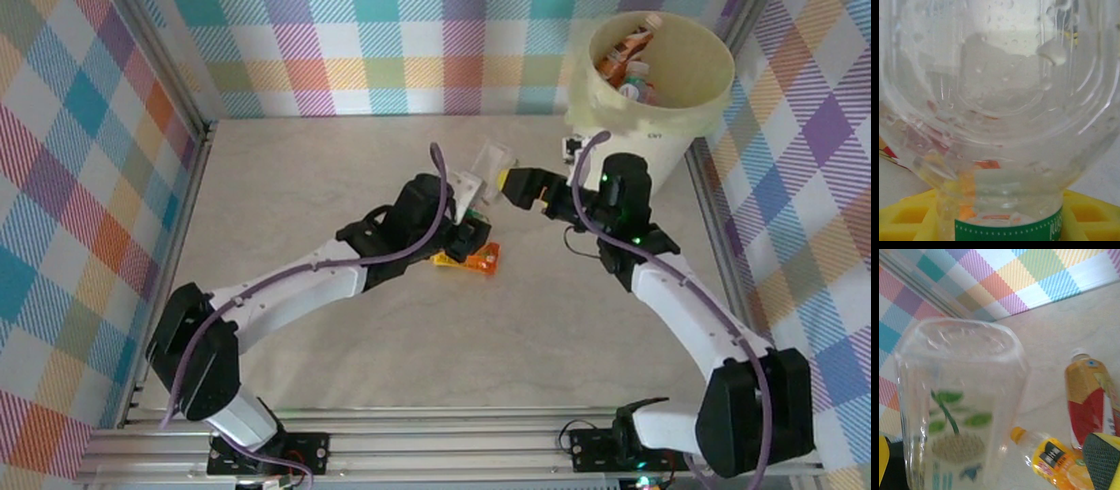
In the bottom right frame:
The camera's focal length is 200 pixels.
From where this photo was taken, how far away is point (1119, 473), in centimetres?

7.4

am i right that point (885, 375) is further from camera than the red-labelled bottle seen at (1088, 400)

Yes

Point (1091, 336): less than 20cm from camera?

No

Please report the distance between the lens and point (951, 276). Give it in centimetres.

65.2

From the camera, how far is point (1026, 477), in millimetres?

360

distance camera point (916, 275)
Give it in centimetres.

72.1

